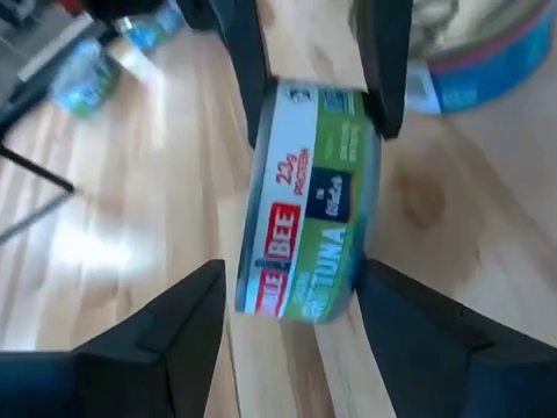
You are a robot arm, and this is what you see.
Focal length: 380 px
Operator: Of the point at (302, 307) and the point at (136, 334), which is a longer way from the camera?
Robot: The point at (302, 307).
Operator: If I'm looking through this camera, how far away is the point at (23, 180)?
Robot: 0.428 m.
Operator: Estimate depth: the point at (114, 281).
Robot: 0.256 m.
